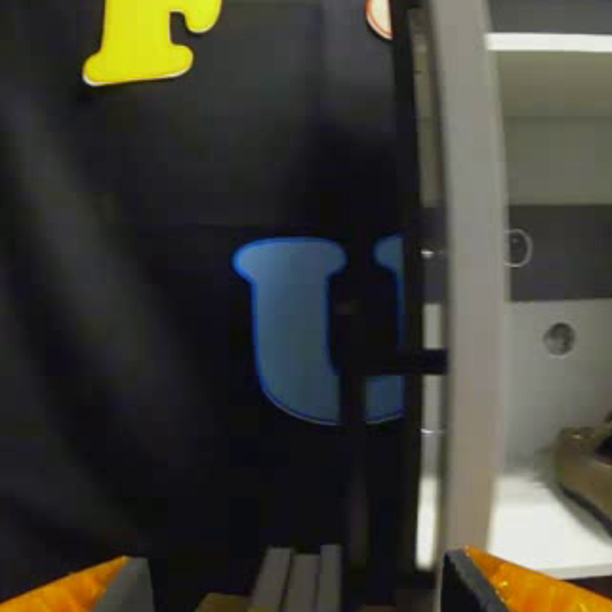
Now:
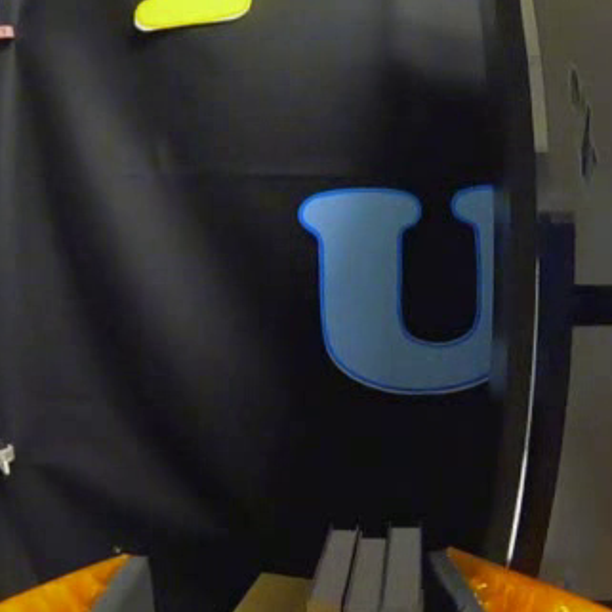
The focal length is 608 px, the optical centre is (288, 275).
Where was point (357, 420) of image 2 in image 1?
[286, 450]
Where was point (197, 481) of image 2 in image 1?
[141, 508]
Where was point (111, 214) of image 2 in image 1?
[58, 258]
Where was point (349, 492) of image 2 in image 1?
[277, 515]
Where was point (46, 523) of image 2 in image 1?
[0, 548]
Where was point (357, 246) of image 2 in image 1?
[287, 291]
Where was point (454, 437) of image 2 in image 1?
[380, 464]
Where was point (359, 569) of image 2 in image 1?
[294, 581]
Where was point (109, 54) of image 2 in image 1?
[59, 106]
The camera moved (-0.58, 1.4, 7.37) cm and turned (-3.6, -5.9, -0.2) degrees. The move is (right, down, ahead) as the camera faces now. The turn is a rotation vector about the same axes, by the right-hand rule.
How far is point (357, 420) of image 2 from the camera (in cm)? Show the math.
Same point in image 1: (286, 450)
Lens distortion: too large to triangulate
Estimated depth ≈ 88.6 cm
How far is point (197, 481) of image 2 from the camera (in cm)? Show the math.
Same point in image 1: (141, 508)
Lens distortion: too large to triangulate
Estimated depth ≈ 92.8 cm
